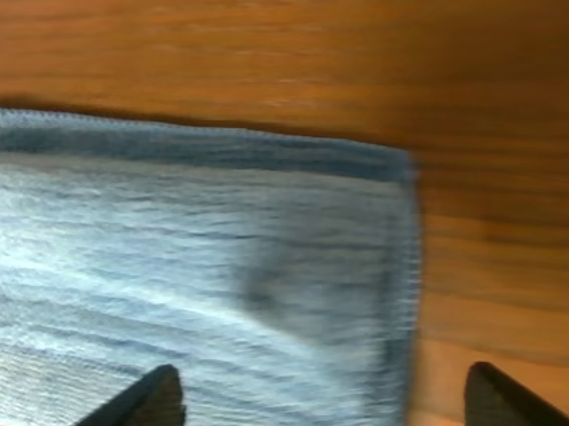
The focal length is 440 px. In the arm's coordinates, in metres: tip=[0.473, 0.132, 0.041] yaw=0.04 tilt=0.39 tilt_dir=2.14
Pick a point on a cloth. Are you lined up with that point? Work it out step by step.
Cloth: pixel (118, 246)
Spot straight below the gripper: (344, 340)
Gap right in the image: about -0.076 m
Gap up in the image: about 0.028 m
Image right, in the arm's axes = (cos(yaw), sin(yaw)) = (cos(0.04), sin(0.04)) = (0.999, 0.040)
Image up, in the arm's axes = (-sin(yaw), cos(yaw)) = (-0.040, 0.999)
Move = gap right * image right + gap up * image up = -0.076 * (0.999, 0.040) + 0.028 * (-0.040, 0.999) = (-0.077, 0.025) m
Goal = tip + move = (0.473, 0.132) + (-0.077, 0.025) = (0.396, 0.157) m
Distance to move = sqrt((-0.077)^2 + 0.025^2) = 0.081 m
Lined up (within 0.02 m)? 0.081 >= 0.02, so no
